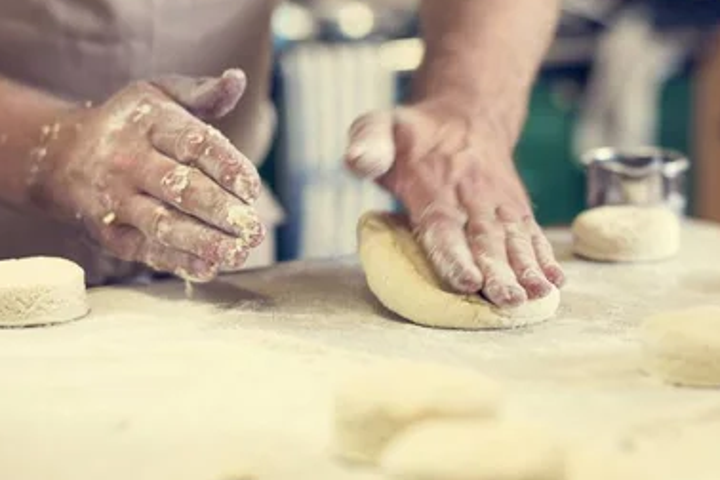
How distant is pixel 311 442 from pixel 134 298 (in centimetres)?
42

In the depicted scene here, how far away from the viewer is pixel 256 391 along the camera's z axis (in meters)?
1.02

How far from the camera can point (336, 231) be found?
2846 mm

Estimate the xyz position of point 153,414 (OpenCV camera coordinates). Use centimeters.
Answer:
(-13, 11, 98)

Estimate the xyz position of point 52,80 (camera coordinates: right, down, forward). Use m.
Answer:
(-0.30, -0.16, 1.51)

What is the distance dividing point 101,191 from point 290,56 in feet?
5.10

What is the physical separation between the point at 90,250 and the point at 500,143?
428mm

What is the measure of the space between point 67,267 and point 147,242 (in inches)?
2.7

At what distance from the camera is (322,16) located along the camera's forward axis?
9.49 ft

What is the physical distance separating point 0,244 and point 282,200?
131 centimetres

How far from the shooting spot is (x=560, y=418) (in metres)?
0.96

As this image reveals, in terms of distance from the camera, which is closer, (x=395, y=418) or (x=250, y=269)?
(x=395, y=418)

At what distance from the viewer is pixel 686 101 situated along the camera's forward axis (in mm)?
3365

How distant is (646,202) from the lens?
154cm

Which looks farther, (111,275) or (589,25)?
(589,25)

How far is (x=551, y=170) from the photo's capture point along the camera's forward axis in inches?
124

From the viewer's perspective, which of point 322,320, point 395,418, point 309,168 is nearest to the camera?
point 395,418

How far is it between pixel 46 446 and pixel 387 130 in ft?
1.68

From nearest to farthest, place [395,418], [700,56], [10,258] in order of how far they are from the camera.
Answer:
[395,418] → [10,258] → [700,56]

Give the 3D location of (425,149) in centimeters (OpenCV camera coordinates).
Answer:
(6, -8, 135)

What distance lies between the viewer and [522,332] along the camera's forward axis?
1165 mm

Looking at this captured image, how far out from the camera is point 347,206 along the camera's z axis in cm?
285

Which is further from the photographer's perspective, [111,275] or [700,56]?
[700,56]
